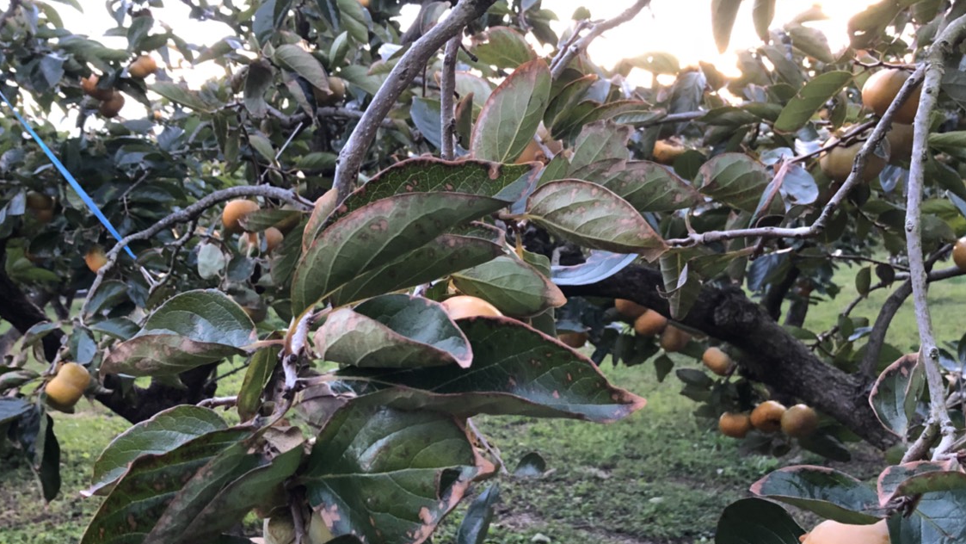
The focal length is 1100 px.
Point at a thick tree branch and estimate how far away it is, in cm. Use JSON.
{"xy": [755, 344], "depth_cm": 173.1}
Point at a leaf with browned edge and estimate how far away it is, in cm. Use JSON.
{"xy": [507, 378], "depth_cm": 58.0}
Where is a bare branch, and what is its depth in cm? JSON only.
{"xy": [913, 219], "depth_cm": 67.3}
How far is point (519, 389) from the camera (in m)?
0.575
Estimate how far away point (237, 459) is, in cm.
57.0
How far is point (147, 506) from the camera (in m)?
0.555
